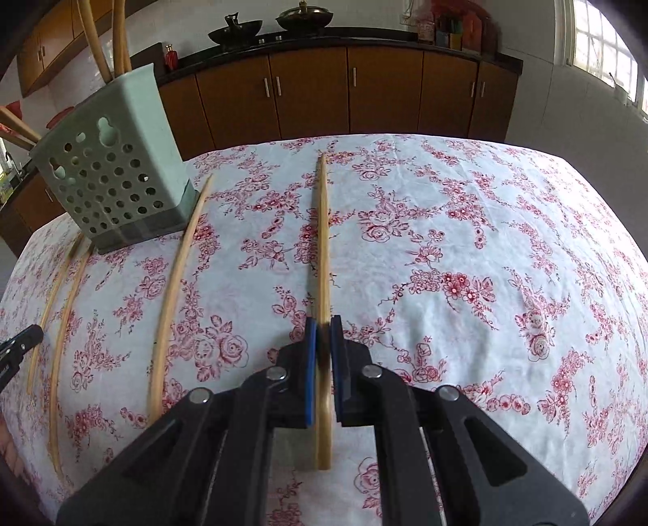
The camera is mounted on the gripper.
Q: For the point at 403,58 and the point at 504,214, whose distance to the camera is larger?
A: The point at 403,58 is more distant.
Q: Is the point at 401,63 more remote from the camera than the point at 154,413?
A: yes
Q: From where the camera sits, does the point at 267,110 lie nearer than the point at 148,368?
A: no
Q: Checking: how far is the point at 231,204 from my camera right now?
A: 0.205 m, roughly.
